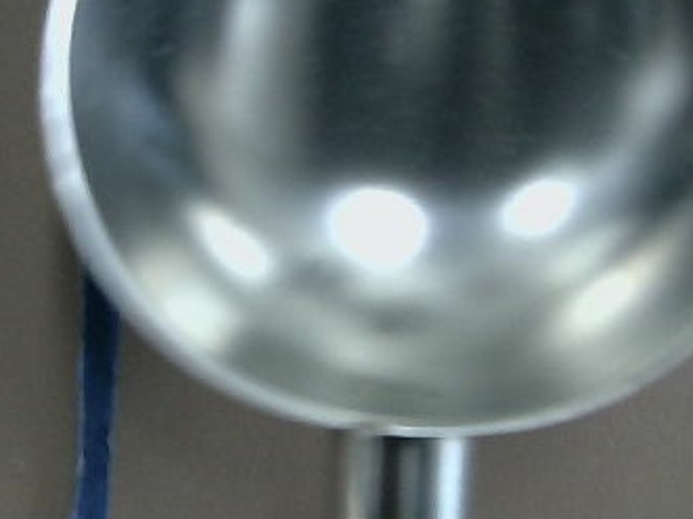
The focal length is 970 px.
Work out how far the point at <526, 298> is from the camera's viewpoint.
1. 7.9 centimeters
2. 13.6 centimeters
2
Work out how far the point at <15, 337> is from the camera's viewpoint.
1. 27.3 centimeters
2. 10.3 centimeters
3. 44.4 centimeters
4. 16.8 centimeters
4
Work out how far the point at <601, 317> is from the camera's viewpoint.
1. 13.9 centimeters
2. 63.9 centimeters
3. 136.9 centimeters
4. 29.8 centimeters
1
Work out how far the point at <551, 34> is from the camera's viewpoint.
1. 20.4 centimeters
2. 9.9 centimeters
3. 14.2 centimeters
3
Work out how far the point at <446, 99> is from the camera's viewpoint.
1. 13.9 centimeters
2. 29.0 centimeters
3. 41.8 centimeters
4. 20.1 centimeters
1
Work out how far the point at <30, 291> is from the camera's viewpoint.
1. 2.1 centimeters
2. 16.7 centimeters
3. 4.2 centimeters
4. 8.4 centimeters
2
